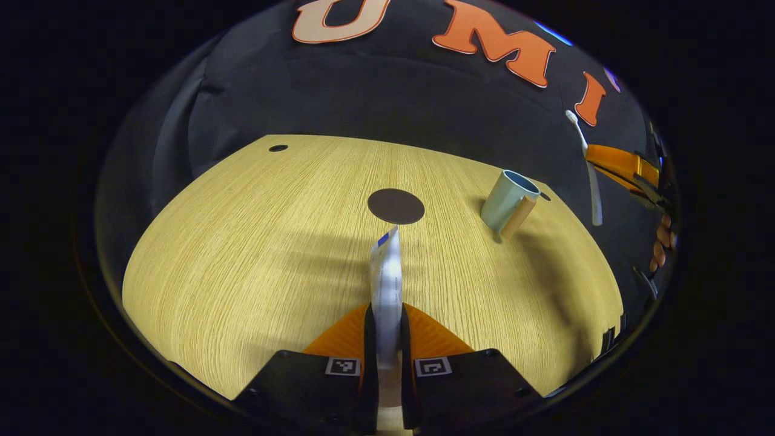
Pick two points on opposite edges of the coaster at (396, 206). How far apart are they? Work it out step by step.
True span ≈ 9.5 cm
Edge pixels: (367, 199), (424, 213)
Span in pixels = √((424 - 367)² + (213 - 199)²) = 59 px
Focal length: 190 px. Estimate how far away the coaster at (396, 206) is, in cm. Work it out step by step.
Distance from the camera = focal length · true span / span in pixels = 190 · 9.5 / 59 = 30.6 cm
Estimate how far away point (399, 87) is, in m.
0.386
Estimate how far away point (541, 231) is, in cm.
33.1
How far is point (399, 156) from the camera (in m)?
0.478
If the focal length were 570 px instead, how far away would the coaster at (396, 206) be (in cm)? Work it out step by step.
Distance from the camera = focal length · true span / span in pixels = 570 · 9.5 / 59 = 91.8 cm
